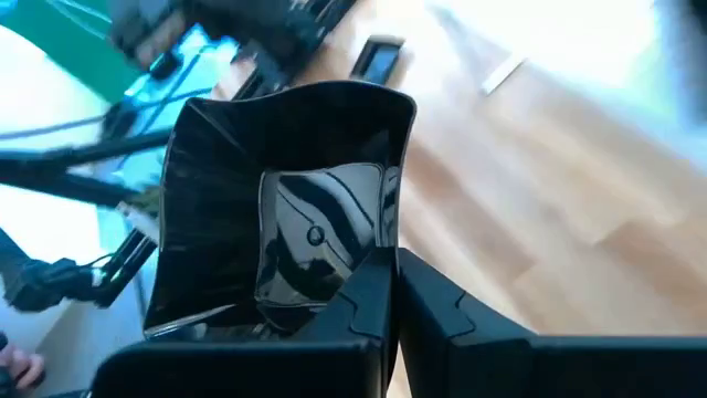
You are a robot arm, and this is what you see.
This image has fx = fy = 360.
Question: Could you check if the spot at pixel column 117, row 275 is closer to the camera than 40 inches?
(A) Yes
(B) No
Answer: (A) Yes

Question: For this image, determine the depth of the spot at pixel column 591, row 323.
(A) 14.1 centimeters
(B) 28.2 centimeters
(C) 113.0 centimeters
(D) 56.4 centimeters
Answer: (B) 28.2 centimeters

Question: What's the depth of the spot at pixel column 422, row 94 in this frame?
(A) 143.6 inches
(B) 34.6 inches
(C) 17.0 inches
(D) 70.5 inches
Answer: (C) 17.0 inches

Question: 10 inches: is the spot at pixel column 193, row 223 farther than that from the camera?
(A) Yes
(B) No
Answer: (B) No

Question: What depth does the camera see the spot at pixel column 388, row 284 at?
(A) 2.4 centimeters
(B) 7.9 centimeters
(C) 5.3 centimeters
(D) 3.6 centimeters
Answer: (B) 7.9 centimeters

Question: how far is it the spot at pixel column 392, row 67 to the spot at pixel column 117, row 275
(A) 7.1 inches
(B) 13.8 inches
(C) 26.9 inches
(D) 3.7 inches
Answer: (C) 26.9 inches

